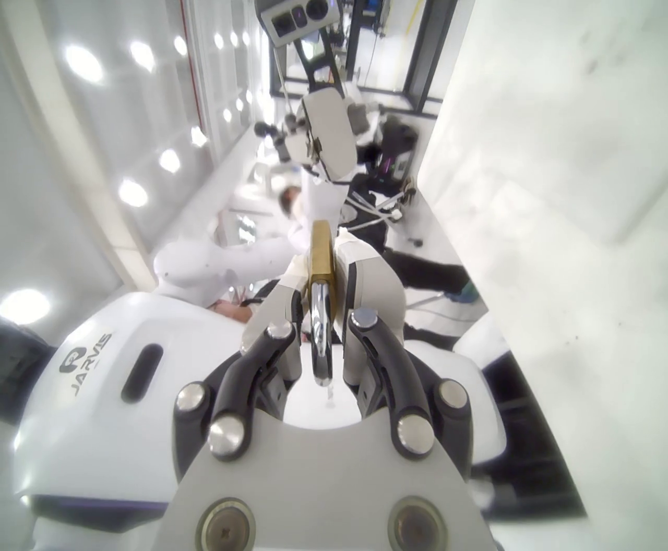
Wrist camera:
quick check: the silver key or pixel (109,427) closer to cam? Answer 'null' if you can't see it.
null
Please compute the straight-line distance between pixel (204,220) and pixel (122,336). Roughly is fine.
15ft
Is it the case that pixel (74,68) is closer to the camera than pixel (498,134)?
No
